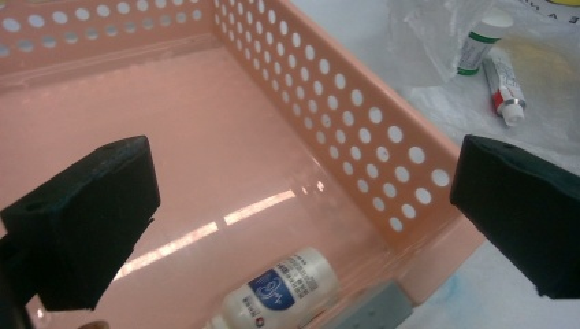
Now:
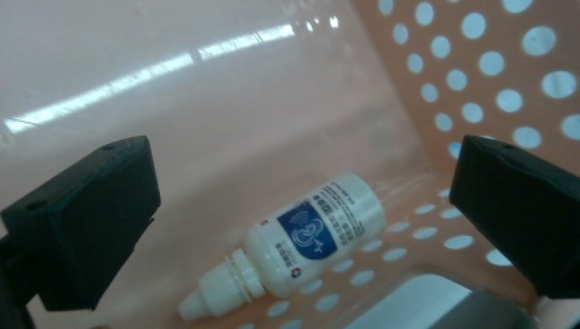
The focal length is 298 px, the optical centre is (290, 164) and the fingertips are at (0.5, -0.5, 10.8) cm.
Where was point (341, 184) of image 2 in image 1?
[300, 254]
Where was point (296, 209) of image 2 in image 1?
[262, 274]
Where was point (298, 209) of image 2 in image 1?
[264, 274]
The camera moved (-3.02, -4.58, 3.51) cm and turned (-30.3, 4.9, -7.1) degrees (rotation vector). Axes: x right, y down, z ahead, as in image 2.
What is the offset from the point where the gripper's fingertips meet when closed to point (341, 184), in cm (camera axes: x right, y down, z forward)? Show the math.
In image 1: (300, 254)
Lens distortion: small
Corrected for the turn = (300, 254) rotated by (30.3, -4.9, 7.1) degrees = (273, 92)
Parallax in y = 92 − 184 = -92 px
Pixels from centre = 92 − 164 = -72 px
Depth = (focal length × move down − pixels from centre × move ahead) / parallax = (298 × (-4.58) − (-72) × 3.51) / (-92) = (-1364.84 − (-252.72)) / (-92) = -1112.12 / (-92) = 12.1 cm
Right of the camera = (x − centre x) × depth / focal length = (341 − 290) × 12.1 / 298 = 2.1 cm
Down from the camera = (y − centre y) × depth / focal length = (184 − 164) × 12.1 / 298 = 0.8 cm
Offset = (right, down, depth) − fingertips = (2.1, 0.8, 12.1) − (0.5, -0.5, 10.8) = (1.6, 1.3, 1.3) cm
Is that point where the fingertips would close? maybe
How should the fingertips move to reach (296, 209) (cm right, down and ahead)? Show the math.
In image 1: (262, 274)
Lens distortion: small
Corrected for the turn = (262, 274) rotated by (30.3, -4.9, 7.1) degrees = (234, 106)
Parallax in y = 106 − 209 = -103 px
Pixels from centre = 106 − 164 = -58 px
Depth = (focal length × move down − pixels from centre × move ahead) / parallax = (298 × (-4.58) − (-58) × 3.51) / (-103) = (-1364.84 − (-203.58)) / (-103) = -1161.26 / (-103) = 11.3 cm
Right of the camera = (x − centre x) × depth / focal length = (296 − 290) × 11.3 / 298 = 0.2 cm
Down from the camera = (y − centre y) × depth / focal length = (209 − 164) × 11.3 / 298 = 1.7 cm
Offset = (right, down, depth) − fingertips = (0.2, 1.7, 11.3) − (0.5, -0.5, 10.8) = (-0.3, 2.2, 0.5) cm
Is that point where the fingertips would close? no
